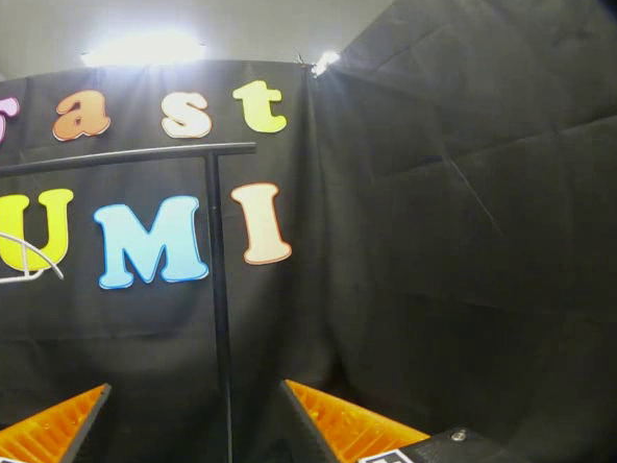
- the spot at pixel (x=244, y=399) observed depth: 41.4 inches
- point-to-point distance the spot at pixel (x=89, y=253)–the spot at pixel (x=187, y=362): 20.6 inches
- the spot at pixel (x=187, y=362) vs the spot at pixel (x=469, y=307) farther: the spot at pixel (x=187, y=362)
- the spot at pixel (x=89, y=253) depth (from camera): 35.0 inches
